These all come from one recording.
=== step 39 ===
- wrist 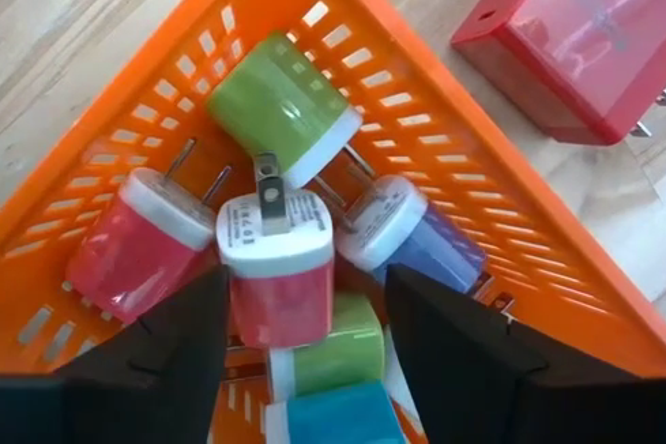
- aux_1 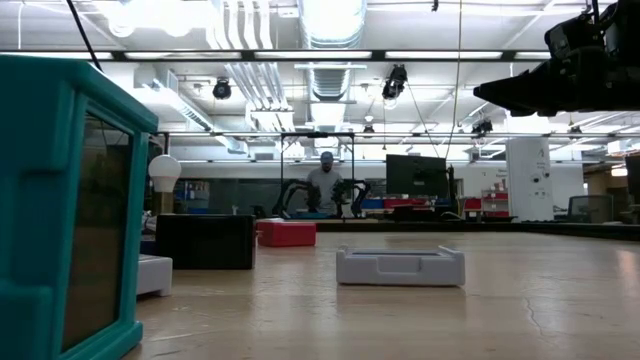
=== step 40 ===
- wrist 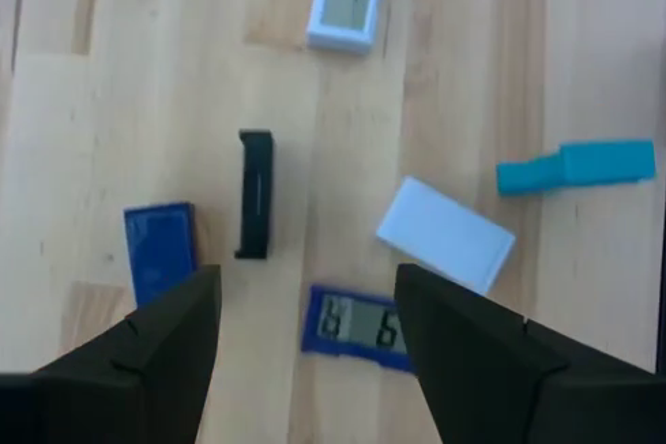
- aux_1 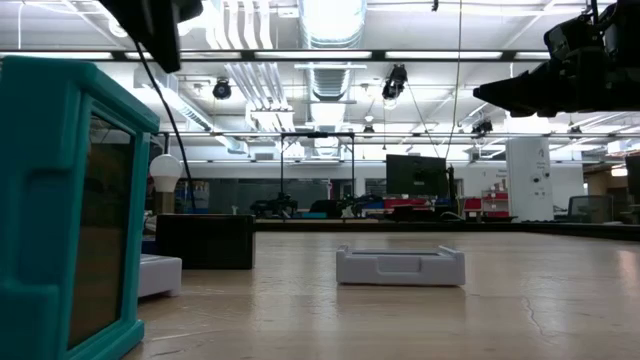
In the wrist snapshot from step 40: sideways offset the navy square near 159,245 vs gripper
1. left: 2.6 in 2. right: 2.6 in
1.

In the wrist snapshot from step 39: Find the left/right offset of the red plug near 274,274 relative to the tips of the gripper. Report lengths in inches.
left: 0.4 in

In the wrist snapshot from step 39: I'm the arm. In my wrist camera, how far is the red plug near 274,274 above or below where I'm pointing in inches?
up: 0.4 in

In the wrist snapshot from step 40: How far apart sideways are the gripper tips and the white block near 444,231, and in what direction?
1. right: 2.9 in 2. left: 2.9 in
1.

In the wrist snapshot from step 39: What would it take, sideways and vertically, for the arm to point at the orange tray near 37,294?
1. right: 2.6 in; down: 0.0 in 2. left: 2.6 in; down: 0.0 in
2.

